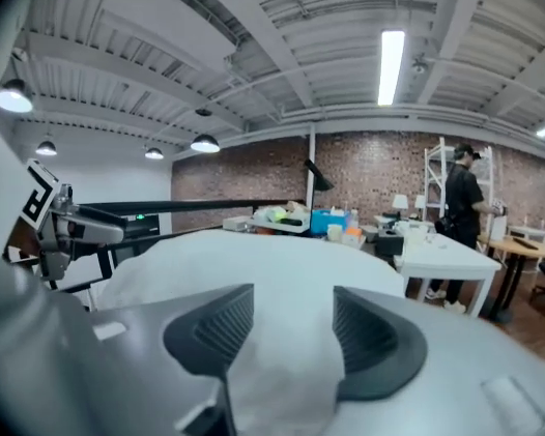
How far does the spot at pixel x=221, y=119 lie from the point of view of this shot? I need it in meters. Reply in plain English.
The spot at pixel x=221, y=119 sits 3.00 meters from the camera.
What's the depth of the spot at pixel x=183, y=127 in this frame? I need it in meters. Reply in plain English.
The camera is separated from the spot at pixel x=183, y=127 by 3.94 meters.
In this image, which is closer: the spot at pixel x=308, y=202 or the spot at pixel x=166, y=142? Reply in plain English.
Comparing how far the spot at pixel x=308, y=202 and the spot at pixel x=166, y=142 are from the camera, the nearer is the spot at pixel x=308, y=202.
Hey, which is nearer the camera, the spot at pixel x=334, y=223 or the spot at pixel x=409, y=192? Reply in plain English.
Measured from the camera, the closer of the spot at pixel x=334, y=223 and the spot at pixel x=409, y=192 is the spot at pixel x=334, y=223.
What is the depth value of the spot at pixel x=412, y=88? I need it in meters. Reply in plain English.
The z-distance from the camera to the spot at pixel x=412, y=88 is 1.40 meters.
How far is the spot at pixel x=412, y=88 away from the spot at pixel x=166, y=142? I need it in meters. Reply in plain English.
The Euclidean distance from the spot at pixel x=412, y=88 to the spot at pixel x=166, y=142 measures 7.29 meters.
